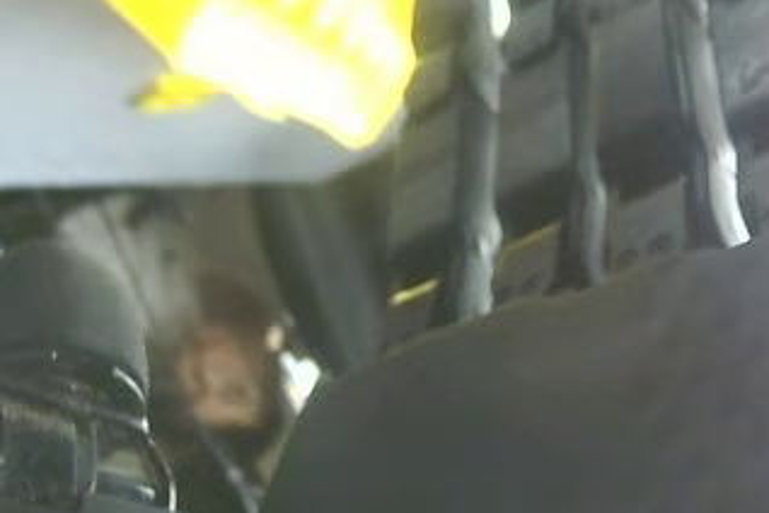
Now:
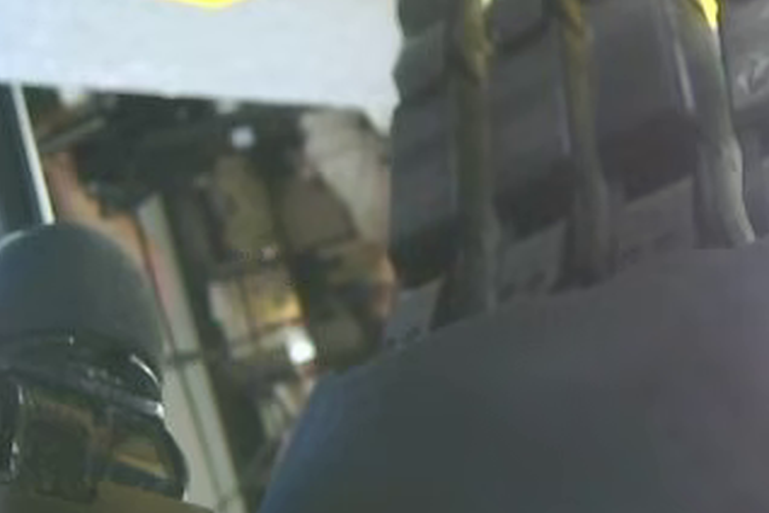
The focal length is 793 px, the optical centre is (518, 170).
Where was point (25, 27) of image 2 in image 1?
out of view
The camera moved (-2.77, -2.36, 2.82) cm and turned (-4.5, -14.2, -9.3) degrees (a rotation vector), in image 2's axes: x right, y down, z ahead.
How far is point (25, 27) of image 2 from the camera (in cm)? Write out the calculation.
Match in image 1: out of view, so can't triangulate
Depth ≈ 24.2 cm
